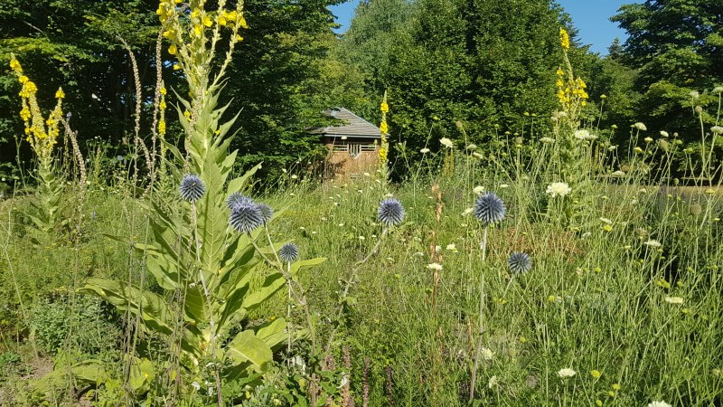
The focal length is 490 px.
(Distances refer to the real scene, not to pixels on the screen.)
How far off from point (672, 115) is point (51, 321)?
67.5ft

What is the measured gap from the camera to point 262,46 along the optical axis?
11.5 m

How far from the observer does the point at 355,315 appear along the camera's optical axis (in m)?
2.88

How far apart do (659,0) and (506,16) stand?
11127mm

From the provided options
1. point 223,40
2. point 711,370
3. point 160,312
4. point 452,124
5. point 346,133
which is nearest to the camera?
point 711,370

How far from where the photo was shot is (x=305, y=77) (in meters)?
12.1

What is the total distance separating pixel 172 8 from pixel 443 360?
2182 millimetres

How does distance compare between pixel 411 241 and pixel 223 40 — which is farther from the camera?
pixel 223 40

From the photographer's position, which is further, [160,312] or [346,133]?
[346,133]

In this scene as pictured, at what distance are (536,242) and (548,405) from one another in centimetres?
157

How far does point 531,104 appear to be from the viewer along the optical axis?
12.7 metres

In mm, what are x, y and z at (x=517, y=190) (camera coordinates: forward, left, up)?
(3105, -984, 83)

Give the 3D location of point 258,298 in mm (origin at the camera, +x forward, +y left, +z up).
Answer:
(2547, 536, -489)

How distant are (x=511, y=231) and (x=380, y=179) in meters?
1.57

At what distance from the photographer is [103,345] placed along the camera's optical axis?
2.65m

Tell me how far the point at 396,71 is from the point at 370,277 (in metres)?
11.2

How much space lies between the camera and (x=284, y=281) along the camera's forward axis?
2.50 metres

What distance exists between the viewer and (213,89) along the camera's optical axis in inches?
100

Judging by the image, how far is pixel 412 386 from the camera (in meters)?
2.08

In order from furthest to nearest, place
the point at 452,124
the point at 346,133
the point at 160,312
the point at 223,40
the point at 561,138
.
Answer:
the point at 346,133 → the point at 452,124 → the point at 223,40 → the point at 561,138 → the point at 160,312

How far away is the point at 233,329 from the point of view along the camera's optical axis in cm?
273

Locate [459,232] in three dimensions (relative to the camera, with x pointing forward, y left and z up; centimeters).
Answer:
(473, -94, -28)

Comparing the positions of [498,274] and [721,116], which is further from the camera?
[721,116]
